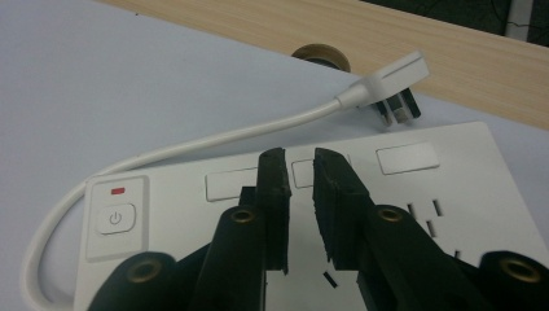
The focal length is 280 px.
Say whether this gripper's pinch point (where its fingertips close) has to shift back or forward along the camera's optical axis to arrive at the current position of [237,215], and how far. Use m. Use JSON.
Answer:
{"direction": "back", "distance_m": 0.040}

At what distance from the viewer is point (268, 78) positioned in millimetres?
194

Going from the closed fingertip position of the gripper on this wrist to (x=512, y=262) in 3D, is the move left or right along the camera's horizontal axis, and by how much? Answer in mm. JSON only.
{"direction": "right", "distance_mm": 40}

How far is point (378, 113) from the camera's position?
0.18 metres

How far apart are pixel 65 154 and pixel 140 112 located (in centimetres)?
5.3

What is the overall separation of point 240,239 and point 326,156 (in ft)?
0.14

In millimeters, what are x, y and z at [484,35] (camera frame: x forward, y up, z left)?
(235, 100, -177)

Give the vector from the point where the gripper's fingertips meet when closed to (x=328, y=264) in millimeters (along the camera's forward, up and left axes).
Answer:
(13, -42, -15)

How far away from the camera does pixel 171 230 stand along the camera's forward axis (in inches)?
5.23

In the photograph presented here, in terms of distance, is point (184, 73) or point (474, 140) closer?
point (474, 140)

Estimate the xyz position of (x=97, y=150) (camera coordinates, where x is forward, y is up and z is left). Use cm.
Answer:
(17.7, 0.3, 11.2)

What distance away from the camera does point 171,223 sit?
0.440 ft

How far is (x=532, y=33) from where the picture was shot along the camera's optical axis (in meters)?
0.97

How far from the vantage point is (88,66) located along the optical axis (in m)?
0.20

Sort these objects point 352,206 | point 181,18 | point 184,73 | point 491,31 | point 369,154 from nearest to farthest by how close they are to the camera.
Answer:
1. point 352,206
2. point 369,154
3. point 184,73
4. point 181,18
5. point 491,31

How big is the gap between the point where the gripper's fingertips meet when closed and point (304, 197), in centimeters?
2.9

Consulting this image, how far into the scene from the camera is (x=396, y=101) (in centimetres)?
16.0

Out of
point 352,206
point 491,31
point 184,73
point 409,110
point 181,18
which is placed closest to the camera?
point 352,206

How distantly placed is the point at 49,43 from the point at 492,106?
0.34 m

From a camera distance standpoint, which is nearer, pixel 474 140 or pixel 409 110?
pixel 474 140

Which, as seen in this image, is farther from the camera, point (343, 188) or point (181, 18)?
point (181, 18)

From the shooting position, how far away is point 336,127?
0.18 m

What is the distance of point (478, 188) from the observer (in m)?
0.14

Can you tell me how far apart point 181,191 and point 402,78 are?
5.09 inches

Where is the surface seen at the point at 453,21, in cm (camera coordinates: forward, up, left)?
(101.7, 48.7, -65.5)

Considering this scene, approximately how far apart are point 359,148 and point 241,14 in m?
0.17

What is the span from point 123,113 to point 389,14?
22.8cm
